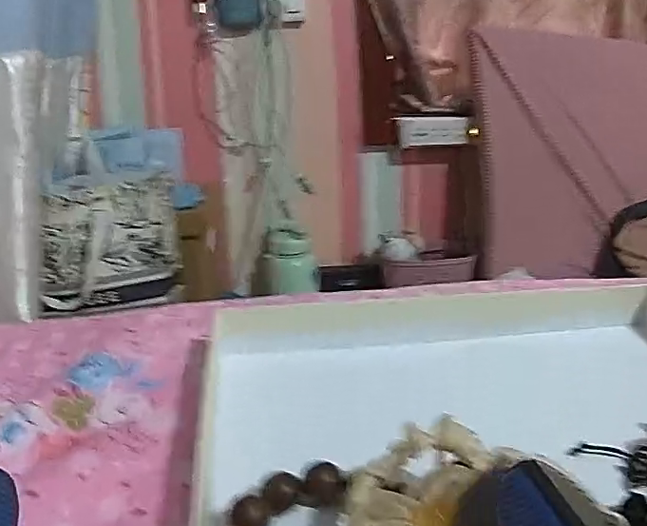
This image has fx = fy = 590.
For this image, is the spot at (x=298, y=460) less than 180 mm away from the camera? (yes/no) no
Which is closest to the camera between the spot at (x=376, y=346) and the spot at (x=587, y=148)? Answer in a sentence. Between the spot at (x=376, y=346) and the spot at (x=587, y=148), the one more in the foreground is the spot at (x=376, y=346).
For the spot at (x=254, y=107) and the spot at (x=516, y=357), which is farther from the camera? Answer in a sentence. Between the spot at (x=254, y=107) and the spot at (x=516, y=357), the object deeper in the scene is the spot at (x=254, y=107).
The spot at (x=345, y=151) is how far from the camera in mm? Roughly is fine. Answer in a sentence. The range from the camera to the spot at (x=345, y=151) is 1219 mm.
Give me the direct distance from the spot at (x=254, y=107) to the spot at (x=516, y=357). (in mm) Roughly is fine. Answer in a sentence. Going straight from the spot at (x=254, y=107) to the spot at (x=516, y=357) covers 917 mm.
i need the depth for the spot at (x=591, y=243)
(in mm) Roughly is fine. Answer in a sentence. The range from the camera to the spot at (x=591, y=243) is 1205 mm.
